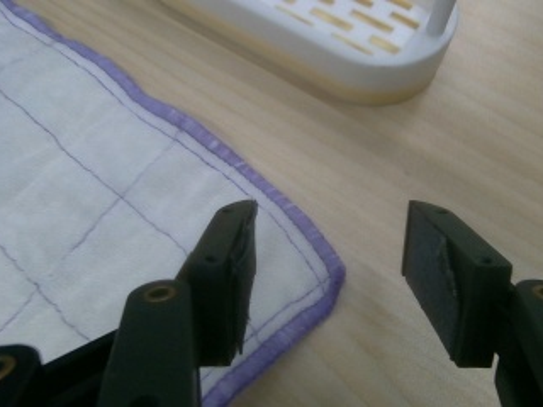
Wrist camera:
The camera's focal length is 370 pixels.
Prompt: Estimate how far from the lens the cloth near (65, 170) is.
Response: about 6.5 inches

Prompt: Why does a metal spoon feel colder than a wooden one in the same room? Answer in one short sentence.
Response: Metal conducts heat away from your hand faster than wood does.

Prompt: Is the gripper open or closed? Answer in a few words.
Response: It is open

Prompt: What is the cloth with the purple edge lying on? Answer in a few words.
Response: A light wooden surface

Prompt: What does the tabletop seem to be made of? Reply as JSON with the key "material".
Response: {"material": "wood"}

